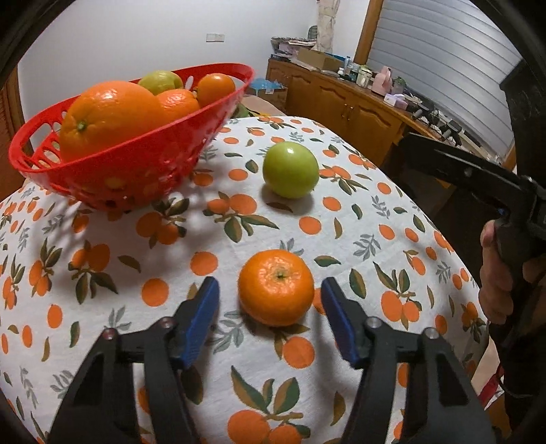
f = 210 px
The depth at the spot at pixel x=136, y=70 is 1.149 metres.
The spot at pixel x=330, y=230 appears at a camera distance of 0.184 metres.
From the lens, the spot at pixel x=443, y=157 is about 0.071 metres away.
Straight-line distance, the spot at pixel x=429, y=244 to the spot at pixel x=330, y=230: 0.138 metres.
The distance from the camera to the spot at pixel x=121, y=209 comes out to 0.158 metres.
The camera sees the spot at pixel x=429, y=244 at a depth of 0.197 metres.
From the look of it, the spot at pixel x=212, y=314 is 0.100 metres from the camera.
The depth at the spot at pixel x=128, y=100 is 0.080 metres.
